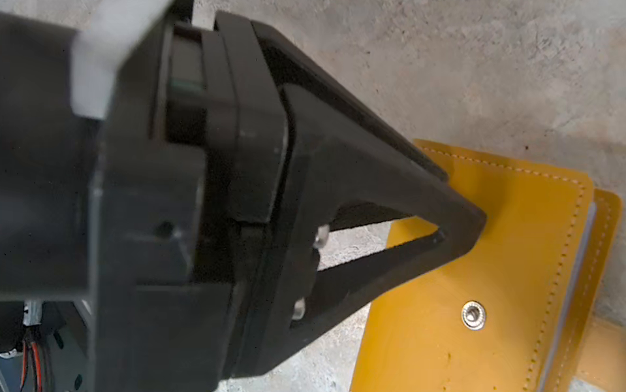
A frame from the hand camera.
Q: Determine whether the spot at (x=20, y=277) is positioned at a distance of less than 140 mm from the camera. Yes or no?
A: Yes
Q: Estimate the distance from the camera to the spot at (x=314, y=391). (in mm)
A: 220 mm
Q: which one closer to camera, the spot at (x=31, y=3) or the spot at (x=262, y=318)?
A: The spot at (x=262, y=318)
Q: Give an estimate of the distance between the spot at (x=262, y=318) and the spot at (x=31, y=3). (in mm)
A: 448 mm
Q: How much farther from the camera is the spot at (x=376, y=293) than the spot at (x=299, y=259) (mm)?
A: 26 mm
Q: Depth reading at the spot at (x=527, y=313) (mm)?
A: 128 mm
